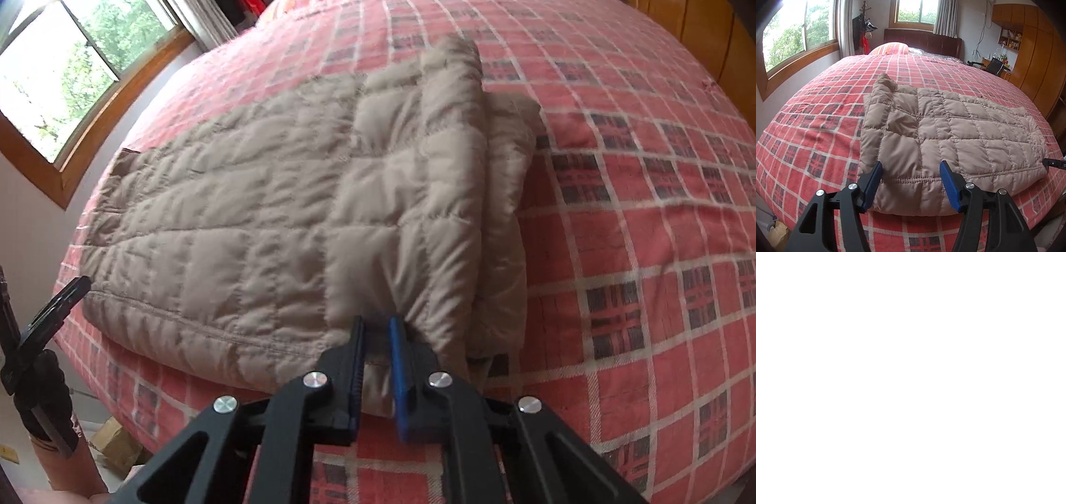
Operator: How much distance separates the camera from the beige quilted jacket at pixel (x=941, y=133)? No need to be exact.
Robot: 16 cm
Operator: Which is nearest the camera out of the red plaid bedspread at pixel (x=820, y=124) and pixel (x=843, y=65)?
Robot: the red plaid bedspread at pixel (x=820, y=124)
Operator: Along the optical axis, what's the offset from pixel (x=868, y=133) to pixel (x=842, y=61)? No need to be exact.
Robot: 45 cm
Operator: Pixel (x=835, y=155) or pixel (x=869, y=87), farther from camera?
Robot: pixel (x=869, y=87)
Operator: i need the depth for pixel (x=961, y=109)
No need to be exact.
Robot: 21 cm
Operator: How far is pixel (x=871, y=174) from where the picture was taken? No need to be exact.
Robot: 9 cm
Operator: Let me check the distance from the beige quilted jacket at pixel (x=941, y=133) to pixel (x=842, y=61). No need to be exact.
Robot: 80 cm
